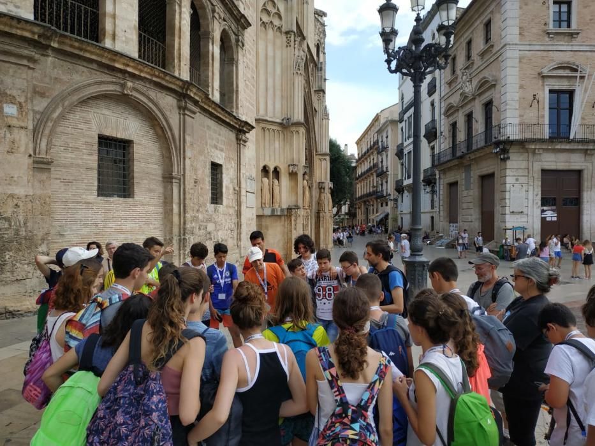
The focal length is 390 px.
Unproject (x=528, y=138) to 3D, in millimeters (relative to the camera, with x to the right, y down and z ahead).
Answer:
(12421, -4534, 20953)

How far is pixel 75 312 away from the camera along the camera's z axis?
2.74 m

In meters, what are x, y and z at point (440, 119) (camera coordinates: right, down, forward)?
(11.32, -8.21, 30.95)

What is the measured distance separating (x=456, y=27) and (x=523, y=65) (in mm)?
7446

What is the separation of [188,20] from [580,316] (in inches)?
478

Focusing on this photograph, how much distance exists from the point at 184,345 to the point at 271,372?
0.51 m

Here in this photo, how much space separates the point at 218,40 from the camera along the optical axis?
1338 centimetres

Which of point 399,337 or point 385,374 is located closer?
point 385,374

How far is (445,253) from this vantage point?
23391 mm

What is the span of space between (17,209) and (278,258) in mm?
5307

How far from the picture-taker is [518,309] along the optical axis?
9.94 feet

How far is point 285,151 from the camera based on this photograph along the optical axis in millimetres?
19328

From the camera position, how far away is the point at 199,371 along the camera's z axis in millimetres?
2039

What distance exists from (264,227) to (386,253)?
1407 centimetres

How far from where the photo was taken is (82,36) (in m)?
9.39

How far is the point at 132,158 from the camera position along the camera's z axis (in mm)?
9875

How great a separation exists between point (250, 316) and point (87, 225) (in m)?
7.70

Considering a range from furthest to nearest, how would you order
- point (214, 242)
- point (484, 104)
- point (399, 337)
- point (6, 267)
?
point (484, 104) > point (214, 242) > point (6, 267) > point (399, 337)

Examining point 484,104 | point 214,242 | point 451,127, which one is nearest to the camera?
point 214,242

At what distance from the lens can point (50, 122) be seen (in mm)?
7816

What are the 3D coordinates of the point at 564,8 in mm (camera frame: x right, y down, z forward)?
(14410, -11600, 21109)

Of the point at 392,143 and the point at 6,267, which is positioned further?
the point at 392,143

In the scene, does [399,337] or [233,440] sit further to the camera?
[399,337]
